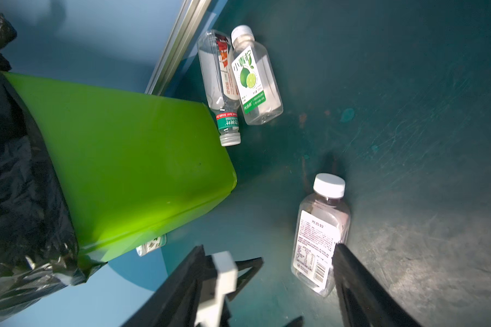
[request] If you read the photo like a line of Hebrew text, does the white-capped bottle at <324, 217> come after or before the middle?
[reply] before
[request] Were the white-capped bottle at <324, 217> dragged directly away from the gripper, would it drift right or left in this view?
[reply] right
